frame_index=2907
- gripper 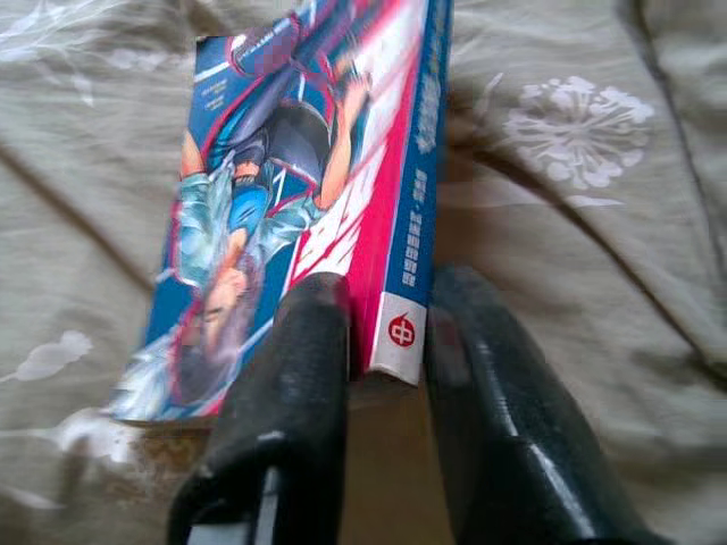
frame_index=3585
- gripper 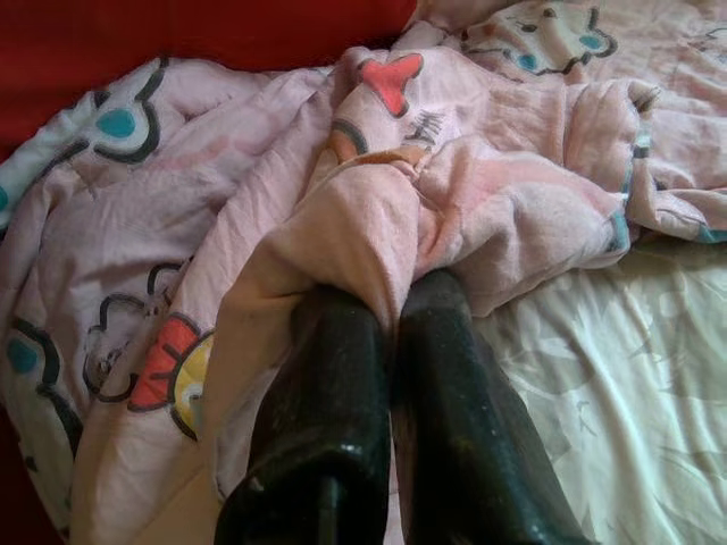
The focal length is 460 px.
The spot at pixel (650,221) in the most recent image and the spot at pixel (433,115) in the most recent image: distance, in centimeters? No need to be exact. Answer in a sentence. The spot at pixel (650,221) in the most recent image and the spot at pixel (433,115) in the most recent image are 20 centimeters apart.
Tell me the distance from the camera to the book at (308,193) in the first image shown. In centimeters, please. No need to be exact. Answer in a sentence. In camera coordinates, the book at (308,193) in the first image shown has a depth of 16 centimeters.
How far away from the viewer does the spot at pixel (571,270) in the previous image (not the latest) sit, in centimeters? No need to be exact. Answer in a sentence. The spot at pixel (571,270) in the previous image (not the latest) sits 18 centimeters from the camera.
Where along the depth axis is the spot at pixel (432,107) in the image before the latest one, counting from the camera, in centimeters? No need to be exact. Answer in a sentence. The distance between the lens and the spot at pixel (432,107) in the image before the latest one is 12 centimeters.
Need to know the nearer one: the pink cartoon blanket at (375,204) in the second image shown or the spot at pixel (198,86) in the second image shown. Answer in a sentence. The pink cartoon blanket at (375,204) in the second image shown and the spot at pixel (198,86) in the second image shown differ in depth, and the closer of them is the pink cartoon blanket at (375,204) in the second image shown.
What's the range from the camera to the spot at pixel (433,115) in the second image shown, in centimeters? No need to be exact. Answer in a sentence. Looking through the camera, the spot at pixel (433,115) in the second image shown is about 36 centimeters away.
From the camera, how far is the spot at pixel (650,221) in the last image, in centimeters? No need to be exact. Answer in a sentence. The spot at pixel (650,221) in the last image sits 37 centimeters from the camera.
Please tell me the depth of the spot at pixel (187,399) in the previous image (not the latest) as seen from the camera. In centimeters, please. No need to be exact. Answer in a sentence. The range from the camera to the spot at pixel (187,399) in the previous image (not the latest) is 17 centimeters.
